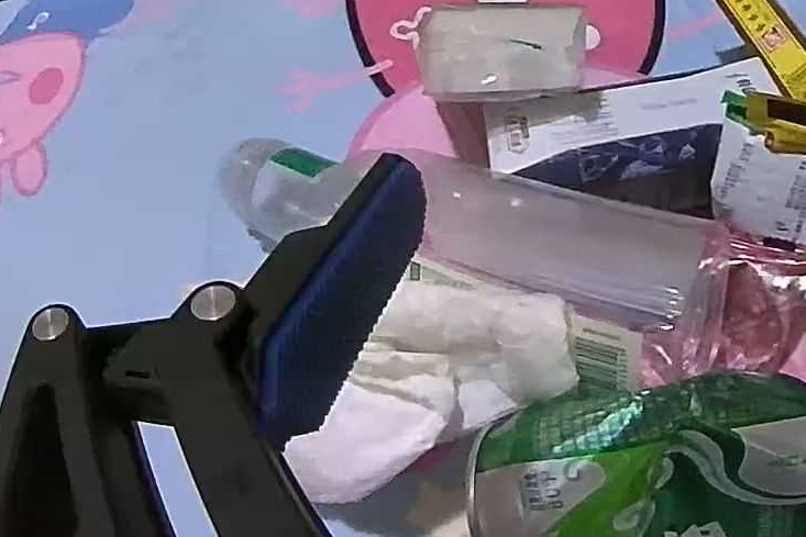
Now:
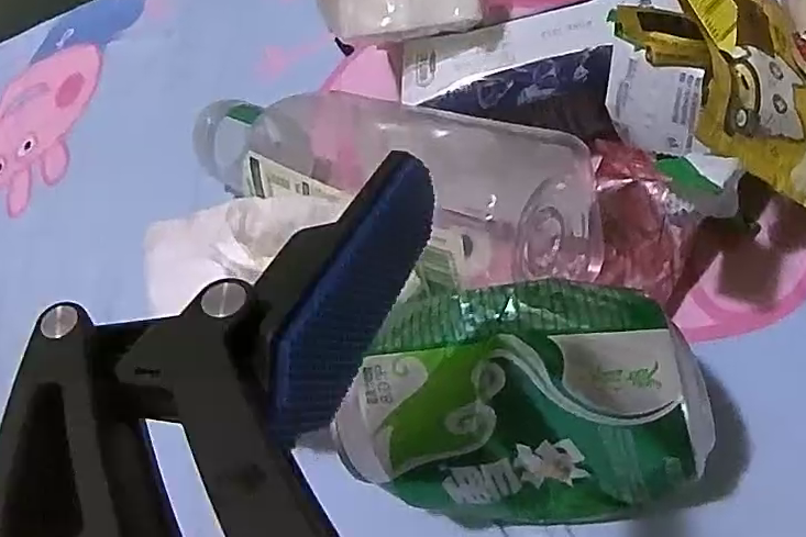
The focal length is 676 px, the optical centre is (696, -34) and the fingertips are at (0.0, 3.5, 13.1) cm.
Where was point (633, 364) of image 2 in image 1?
out of view
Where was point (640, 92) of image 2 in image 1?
[754, 176]
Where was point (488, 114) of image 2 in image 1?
[596, 190]
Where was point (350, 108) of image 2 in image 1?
[485, 186]
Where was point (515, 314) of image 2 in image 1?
[698, 410]
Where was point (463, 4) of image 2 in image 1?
[569, 70]
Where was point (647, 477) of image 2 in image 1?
out of view
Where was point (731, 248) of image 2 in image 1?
out of view
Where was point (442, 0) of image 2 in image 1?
[552, 66]
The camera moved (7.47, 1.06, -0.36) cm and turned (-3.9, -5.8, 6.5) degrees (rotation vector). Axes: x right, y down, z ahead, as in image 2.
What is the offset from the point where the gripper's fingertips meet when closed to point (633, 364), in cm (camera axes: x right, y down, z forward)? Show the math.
Same point in image 1: out of view, so can't triangulate
Estimated depth ~ 15.3 cm
Right of the camera ~ -1.6 cm
Down from the camera ~ 10.3 cm
From the fingertips = (right, down, depth) - fingertips = (-1.6, 10.3, 15.3) - (0.0, 3.5, 13.1) = (-1.6, 6.8, 2.2) cm
Between the fingers? no
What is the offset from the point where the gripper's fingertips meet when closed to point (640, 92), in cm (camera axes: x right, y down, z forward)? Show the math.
Same point in image 1: (754, 176)
Lens distortion: small
Without the rotation = (754, 176) rotated by (3.9, 5.8, -6.5) degrees = (843, 118)
Parallax in x = 843 - 640 = 203 px
Pixels from centre = 843 - 696 = 147 px
Depth = (focal length * move right - pixels from centre * move ahead) / parallax = (676 * 7.47 - 147 * (-0.36)) / 203 = (5049.72 - (-52.92)) / 203 = 5102.64 / 203 = 25.1 cm
Right of the camera = (x - centre x) * depth / focal length = (640 - 696) * 25.1 / 676 = -2.1 cm
Down from the camera = (y - centre y) * depth / focal length = (92 - (-34)) * 25.1 / 676 = 4.7 cm
From the fingertips = (right, down, depth) - fingertips = (-2.1, 4.7, 25.1) - (0.0, 3.5, 13.1) = (-2.1, 1.2, 12.0) cm
Between the fingers? no
